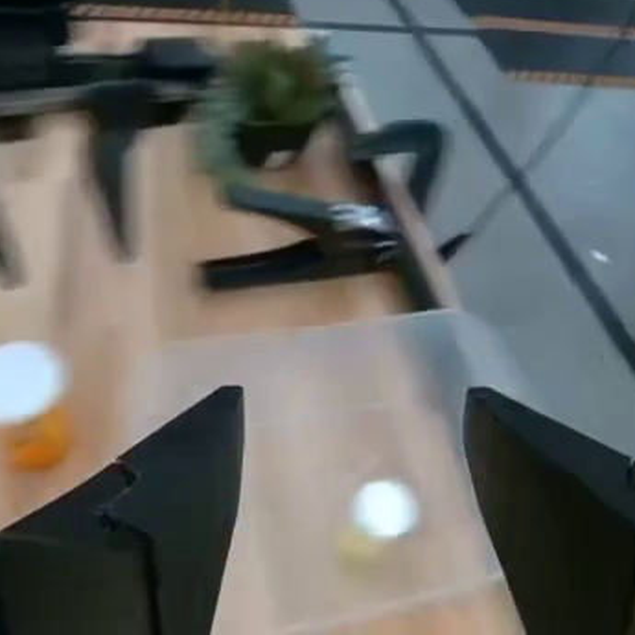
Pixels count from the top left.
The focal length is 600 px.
If a robot sorting these two by position mixed up its rule and ordered them left-to-right instead of right-to-left, which comes first, the small bottle @ (x=11, y=387) or the black clamp @ (x=356, y=245)? the small bottle
If a plate must go to the left of both the small bottle @ (x=11, y=387) and the black clamp @ (x=356, y=245) in the image, which one must it go beside, the small bottle @ (x=11, y=387) or the black clamp @ (x=356, y=245)? the small bottle
Would it be correct to say the small bottle @ (x=11, y=387) sits farther from the lens than the black clamp @ (x=356, y=245)? no
